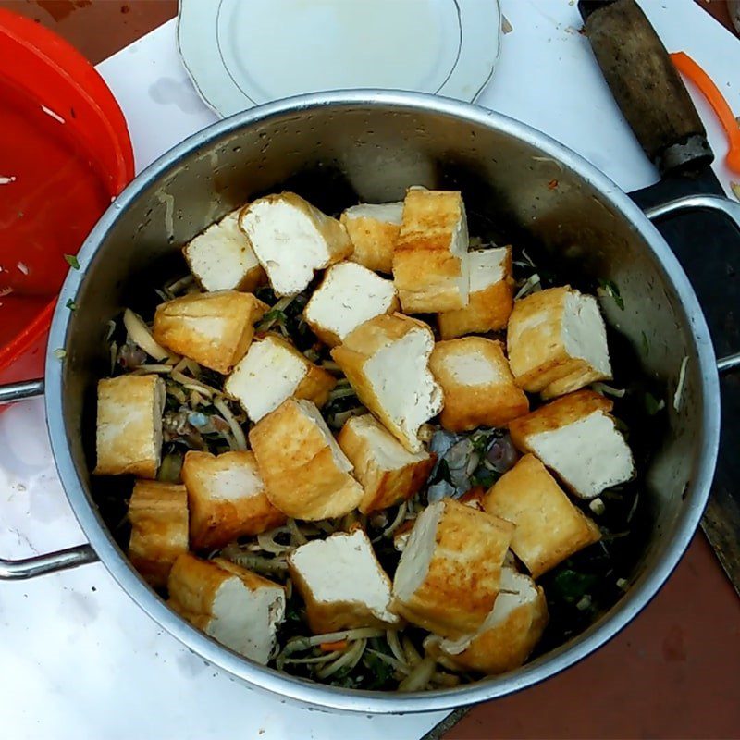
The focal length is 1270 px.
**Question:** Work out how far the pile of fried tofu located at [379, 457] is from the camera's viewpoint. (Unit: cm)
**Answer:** about 54.5 cm

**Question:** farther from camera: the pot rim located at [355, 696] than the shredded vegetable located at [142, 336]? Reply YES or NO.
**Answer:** NO

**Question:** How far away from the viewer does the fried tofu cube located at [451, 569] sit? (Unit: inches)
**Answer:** about 20.2 in

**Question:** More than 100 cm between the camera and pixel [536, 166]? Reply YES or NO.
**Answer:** NO

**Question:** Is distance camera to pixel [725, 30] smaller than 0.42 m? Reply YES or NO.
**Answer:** NO

